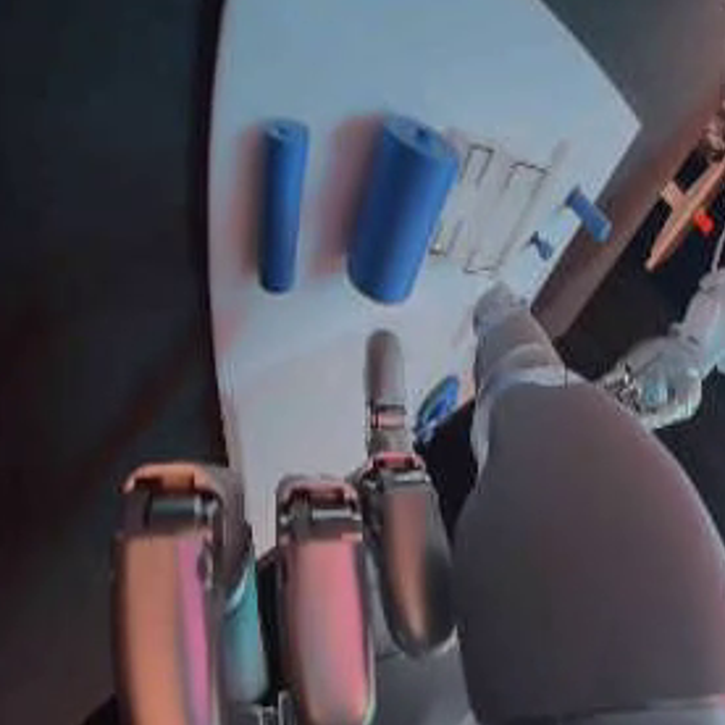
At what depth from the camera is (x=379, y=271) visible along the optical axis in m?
0.152

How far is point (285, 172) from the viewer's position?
108mm

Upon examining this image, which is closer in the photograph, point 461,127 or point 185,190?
point 185,190

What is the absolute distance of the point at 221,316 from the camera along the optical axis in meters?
0.148

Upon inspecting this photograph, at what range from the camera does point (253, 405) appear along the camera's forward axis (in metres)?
0.196

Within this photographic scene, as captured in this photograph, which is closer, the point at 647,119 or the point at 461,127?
the point at 461,127

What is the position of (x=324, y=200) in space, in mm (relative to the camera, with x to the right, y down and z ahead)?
(-17, -54, 146)

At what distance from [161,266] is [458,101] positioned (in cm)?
13.5

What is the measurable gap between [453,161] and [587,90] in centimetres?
16.1

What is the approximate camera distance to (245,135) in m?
0.110

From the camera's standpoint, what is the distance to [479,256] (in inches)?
8.80

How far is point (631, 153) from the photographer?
303 millimetres

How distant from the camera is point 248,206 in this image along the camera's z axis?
12.6 cm

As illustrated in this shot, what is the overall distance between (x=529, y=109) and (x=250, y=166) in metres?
0.157

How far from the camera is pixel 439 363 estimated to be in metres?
0.342

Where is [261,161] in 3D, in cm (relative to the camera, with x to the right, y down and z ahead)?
(-3.7, -5.6, 11.8)

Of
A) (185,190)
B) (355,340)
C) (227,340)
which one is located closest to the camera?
(185,190)

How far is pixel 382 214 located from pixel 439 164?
0.093 ft

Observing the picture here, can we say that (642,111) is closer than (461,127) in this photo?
No

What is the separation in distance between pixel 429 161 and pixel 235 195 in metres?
0.068

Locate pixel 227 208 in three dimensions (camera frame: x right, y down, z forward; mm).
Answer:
(-49, -44, 121)

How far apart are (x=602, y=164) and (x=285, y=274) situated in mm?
321

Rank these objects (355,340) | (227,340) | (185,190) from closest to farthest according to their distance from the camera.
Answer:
1. (185,190)
2. (227,340)
3. (355,340)
